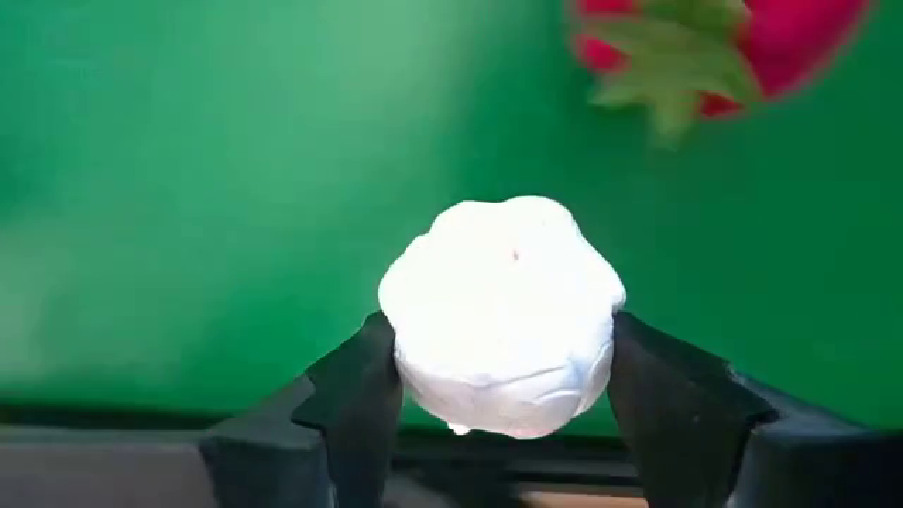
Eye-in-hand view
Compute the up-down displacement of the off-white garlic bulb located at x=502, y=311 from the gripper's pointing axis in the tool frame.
Just 0.015 metres up.
